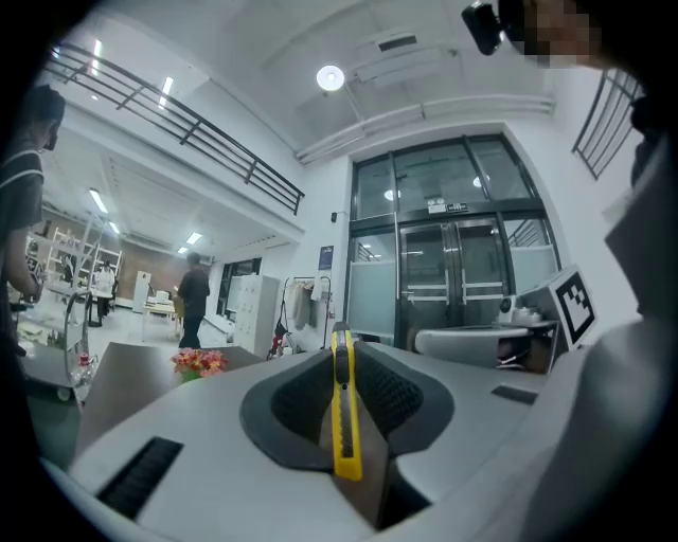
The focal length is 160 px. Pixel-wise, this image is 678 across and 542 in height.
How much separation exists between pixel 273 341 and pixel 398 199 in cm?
340.1

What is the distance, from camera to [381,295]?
2.531 m

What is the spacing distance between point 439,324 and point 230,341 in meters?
4.671

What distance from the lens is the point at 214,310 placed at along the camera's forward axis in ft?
16.616

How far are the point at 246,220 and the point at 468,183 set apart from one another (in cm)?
394.8

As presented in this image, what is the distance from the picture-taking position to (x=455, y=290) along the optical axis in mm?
1989

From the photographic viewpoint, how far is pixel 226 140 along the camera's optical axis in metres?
2.004

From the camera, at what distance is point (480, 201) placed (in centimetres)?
198.1

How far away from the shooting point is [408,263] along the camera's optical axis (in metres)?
2.425

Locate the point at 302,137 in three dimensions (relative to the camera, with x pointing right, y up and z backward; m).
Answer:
(-0.991, 3.406, -3.374)

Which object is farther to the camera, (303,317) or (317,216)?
(317,216)

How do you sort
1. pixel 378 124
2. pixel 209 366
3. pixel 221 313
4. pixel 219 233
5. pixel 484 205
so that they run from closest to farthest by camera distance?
1. pixel 209 366
2. pixel 484 205
3. pixel 378 124
4. pixel 219 233
5. pixel 221 313

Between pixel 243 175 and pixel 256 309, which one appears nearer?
pixel 243 175

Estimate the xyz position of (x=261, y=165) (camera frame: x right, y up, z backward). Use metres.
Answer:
(-1.585, 2.058, -2.663)

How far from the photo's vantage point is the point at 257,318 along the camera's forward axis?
2.828 metres

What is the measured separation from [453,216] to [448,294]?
1251 millimetres

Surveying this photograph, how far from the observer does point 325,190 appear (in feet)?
10.913

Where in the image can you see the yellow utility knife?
[344, 414]
